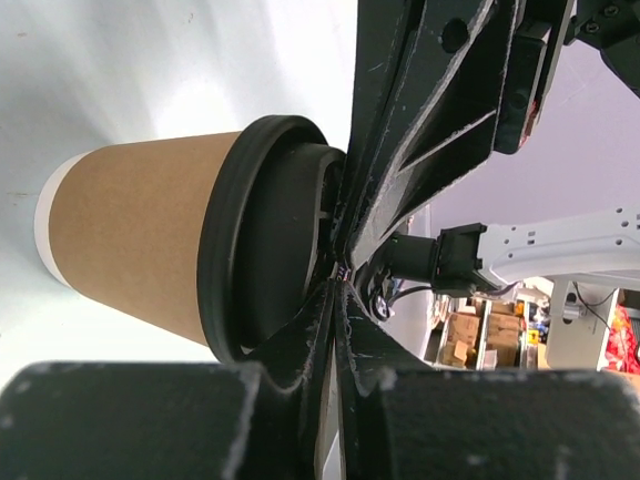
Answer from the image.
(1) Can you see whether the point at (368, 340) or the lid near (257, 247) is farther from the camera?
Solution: the lid near (257, 247)
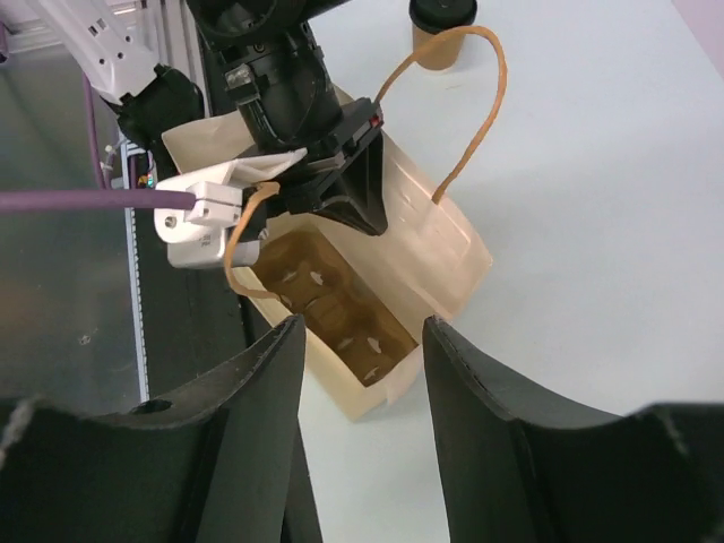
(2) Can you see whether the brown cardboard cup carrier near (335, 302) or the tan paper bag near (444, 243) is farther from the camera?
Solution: the brown cardboard cup carrier
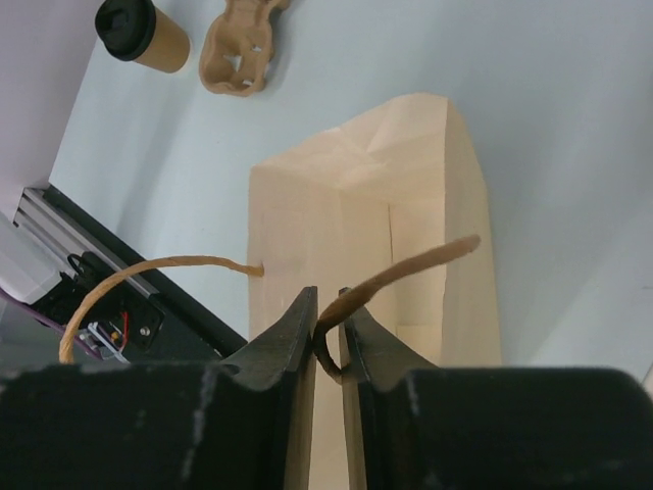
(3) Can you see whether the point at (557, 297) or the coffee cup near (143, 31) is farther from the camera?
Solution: the coffee cup near (143, 31)
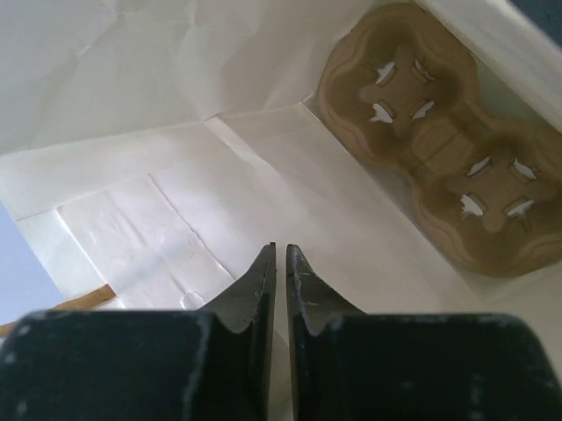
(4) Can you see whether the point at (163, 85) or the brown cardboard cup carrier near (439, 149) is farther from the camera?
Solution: the brown cardboard cup carrier near (439, 149)
